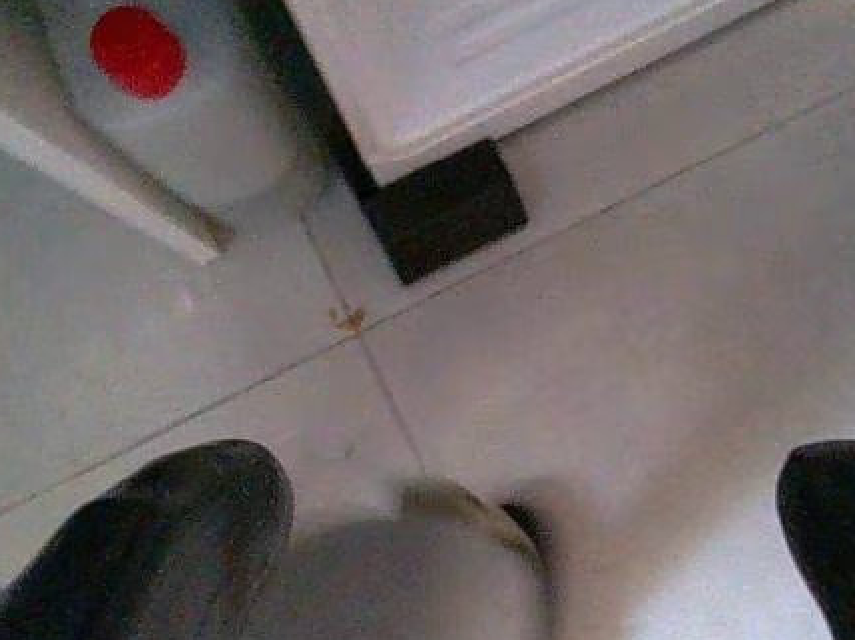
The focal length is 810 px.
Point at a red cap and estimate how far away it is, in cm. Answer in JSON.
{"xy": [152, 66], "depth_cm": 39.8}
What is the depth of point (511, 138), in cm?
60.5
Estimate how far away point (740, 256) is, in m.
0.608
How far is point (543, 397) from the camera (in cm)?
61.2
